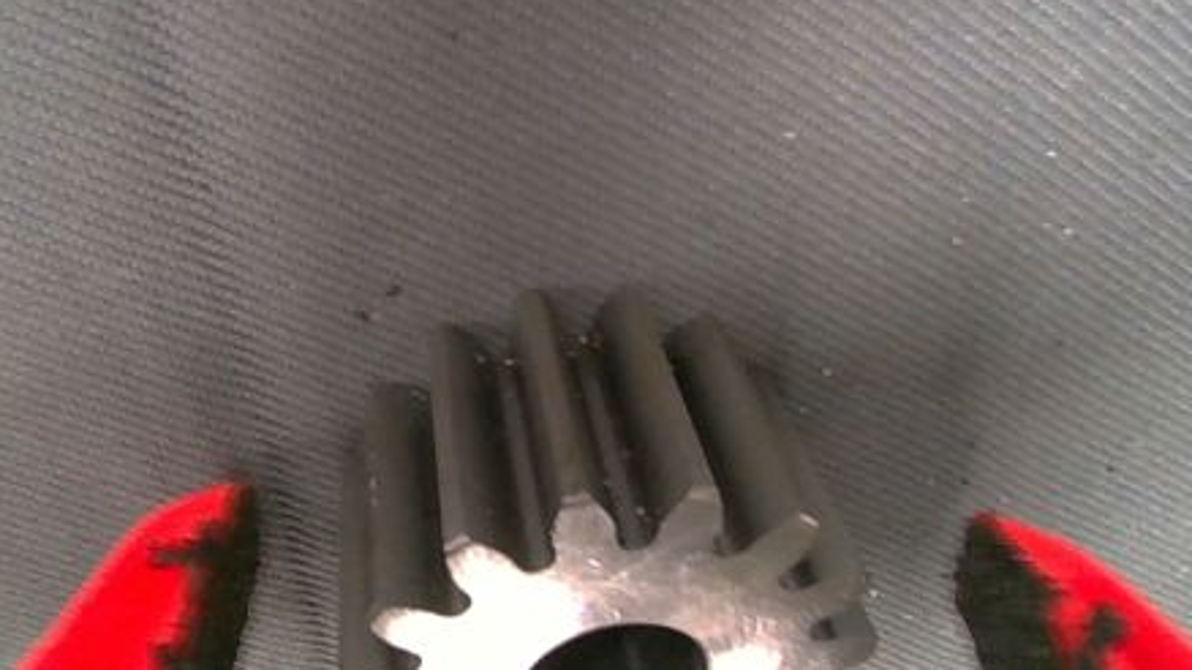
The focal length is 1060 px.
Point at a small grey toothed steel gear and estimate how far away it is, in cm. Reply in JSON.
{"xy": [608, 581], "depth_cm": 7.3}
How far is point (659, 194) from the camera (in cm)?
8.5
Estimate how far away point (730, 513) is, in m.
0.076
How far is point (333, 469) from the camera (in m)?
0.096
